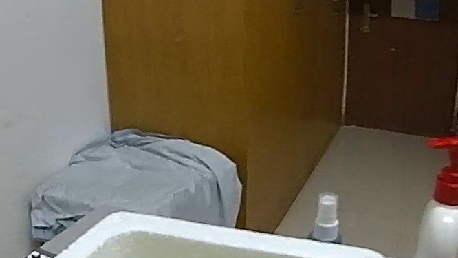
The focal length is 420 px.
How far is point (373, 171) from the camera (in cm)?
269.2
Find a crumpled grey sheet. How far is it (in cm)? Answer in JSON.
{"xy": [133, 178], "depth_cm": 133.4}
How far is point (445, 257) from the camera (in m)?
0.292
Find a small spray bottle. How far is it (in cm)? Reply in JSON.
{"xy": [324, 219], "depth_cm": 36.7}
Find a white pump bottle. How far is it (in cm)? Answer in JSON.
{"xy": [438, 239], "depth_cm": 29.3}
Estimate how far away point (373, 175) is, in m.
2.640
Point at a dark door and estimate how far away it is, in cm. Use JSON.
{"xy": [401, 19], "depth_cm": 314.8}
